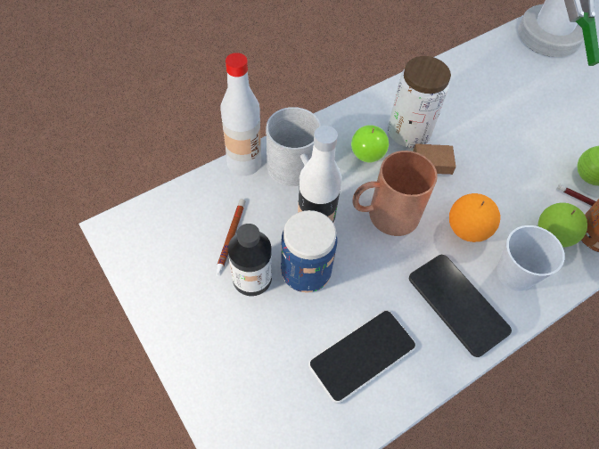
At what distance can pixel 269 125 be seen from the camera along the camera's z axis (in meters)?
0.894

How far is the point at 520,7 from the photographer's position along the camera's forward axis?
2287 millimetres

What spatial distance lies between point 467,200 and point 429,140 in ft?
0.603

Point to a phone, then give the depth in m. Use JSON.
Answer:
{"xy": [460, 306], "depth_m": 0.830}

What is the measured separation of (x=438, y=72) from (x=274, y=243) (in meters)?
0.382

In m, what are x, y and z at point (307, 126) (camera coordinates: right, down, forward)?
(0.014, -0.166, 0.926)

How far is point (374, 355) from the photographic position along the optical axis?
785 mm

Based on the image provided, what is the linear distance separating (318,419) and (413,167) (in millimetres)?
406

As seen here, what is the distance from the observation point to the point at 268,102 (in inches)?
77.13

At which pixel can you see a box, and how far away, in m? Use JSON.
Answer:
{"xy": [438, 157], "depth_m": 0.958}

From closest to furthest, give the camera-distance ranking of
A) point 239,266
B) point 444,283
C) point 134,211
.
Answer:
point 239,266 < point 444,283 < point 134,211

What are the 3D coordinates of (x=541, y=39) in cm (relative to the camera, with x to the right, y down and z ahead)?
(49.0, -37.4, 111.4)

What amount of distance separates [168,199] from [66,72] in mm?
1346

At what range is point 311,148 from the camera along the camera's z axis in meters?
0.871

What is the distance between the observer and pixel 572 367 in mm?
1495

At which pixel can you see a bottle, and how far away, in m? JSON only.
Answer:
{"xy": [250, 260], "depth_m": 0.748}

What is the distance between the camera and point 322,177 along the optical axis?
2.461ft

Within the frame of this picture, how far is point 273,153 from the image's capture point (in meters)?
0.889

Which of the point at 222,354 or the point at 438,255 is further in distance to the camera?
the point at 438,255
